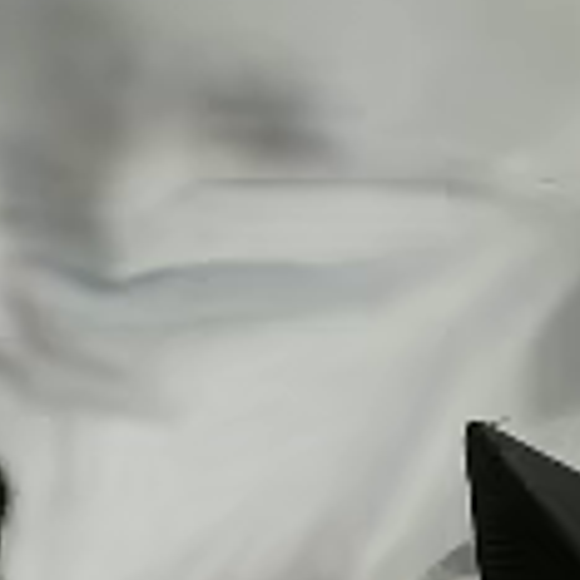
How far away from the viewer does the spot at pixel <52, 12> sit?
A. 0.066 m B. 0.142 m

B

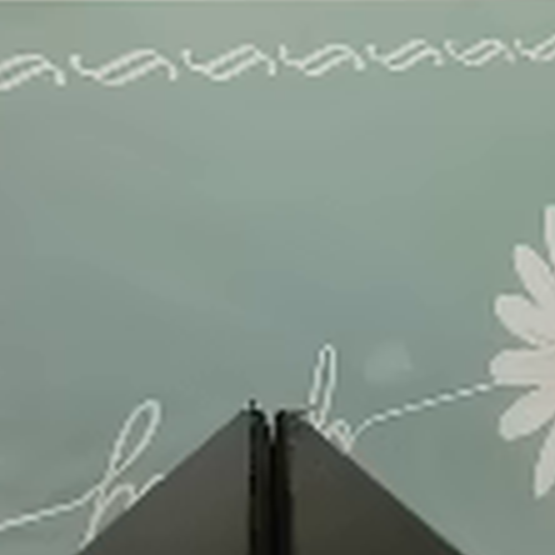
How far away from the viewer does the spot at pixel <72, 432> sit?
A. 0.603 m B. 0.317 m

B

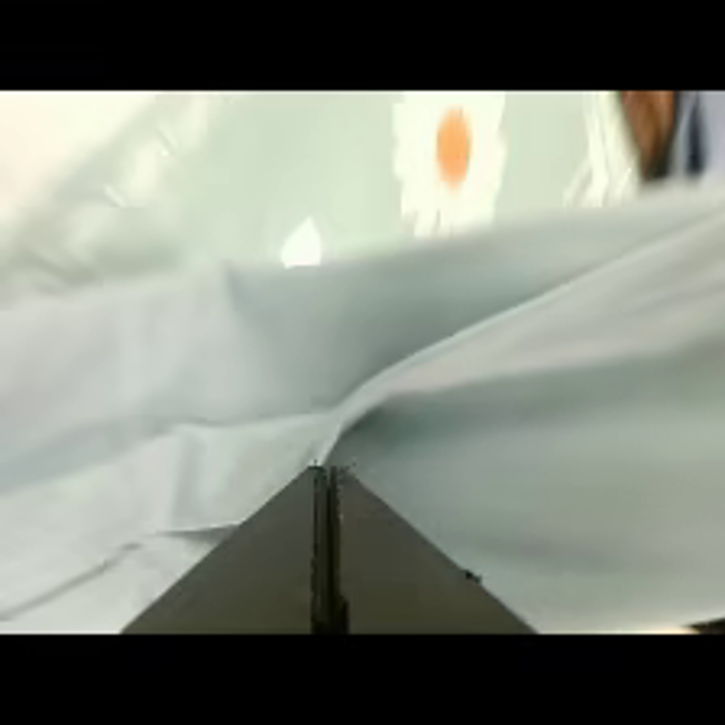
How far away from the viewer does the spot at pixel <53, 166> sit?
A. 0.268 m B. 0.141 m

A

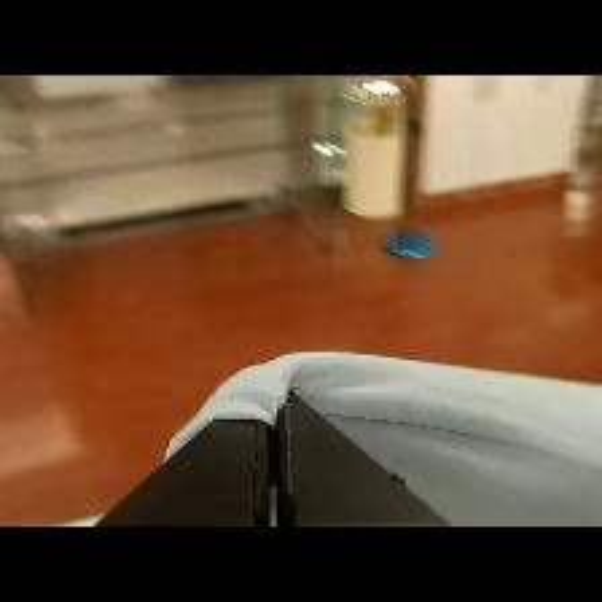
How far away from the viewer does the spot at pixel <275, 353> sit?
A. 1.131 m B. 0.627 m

A

